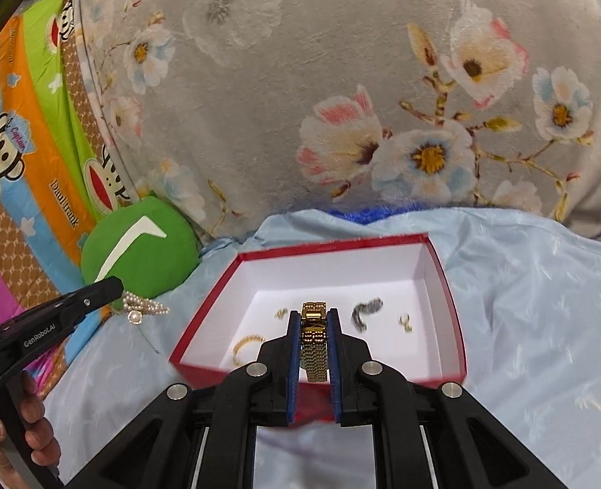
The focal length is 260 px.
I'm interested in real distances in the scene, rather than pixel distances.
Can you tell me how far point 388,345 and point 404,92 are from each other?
15.67 inches

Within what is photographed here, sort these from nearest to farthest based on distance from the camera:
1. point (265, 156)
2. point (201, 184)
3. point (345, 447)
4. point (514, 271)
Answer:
1. point (345, 447)
2. point (514, 271)
3. point (265, 156)
4. point (201, 184)

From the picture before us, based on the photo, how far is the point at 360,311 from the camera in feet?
1.24

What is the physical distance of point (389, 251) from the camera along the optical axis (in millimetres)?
390

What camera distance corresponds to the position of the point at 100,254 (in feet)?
1.77

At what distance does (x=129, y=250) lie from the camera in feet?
1.86

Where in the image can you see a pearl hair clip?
[144, 309]

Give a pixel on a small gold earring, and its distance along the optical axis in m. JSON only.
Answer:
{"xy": [406, 322], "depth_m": 0.338}

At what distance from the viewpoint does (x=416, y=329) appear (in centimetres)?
32.0

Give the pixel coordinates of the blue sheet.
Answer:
(543, 329)

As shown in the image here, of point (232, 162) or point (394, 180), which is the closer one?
point (394, 180)

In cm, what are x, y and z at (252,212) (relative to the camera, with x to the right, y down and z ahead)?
(-11.5, -7.7, 62.1)

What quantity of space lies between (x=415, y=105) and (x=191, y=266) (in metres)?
0.63

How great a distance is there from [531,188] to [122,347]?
934 mm

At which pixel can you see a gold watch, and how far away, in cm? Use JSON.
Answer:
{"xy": [314, 342], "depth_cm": 11.3}

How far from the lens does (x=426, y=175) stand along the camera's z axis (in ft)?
1.48

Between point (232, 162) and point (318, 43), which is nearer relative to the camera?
point (318, 43)

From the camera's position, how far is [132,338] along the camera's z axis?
45.5 cm

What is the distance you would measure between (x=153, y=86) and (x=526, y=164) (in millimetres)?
799

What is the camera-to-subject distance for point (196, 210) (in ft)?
2.13

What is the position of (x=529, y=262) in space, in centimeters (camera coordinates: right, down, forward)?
(37.7, 2.5, 30.3)

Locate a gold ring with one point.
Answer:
(245,341)
